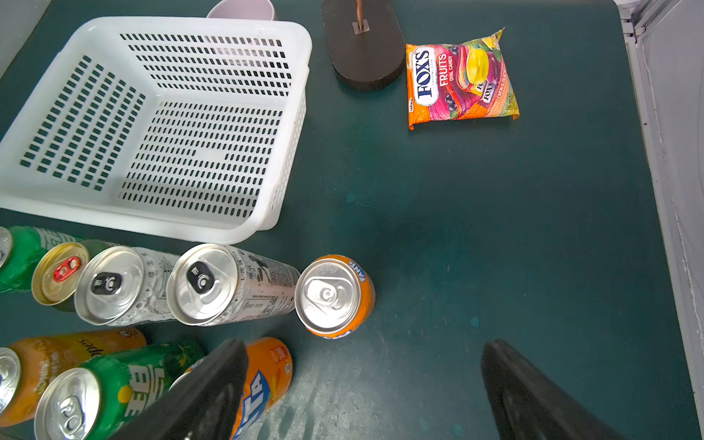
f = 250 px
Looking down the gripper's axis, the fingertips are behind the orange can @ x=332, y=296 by 9 cm.
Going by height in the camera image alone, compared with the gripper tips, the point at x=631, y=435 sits lower.
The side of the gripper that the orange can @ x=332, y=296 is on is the left.
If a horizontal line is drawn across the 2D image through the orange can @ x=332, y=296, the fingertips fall below it.
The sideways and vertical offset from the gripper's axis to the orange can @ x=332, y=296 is 2 cm left and 6 cm down.
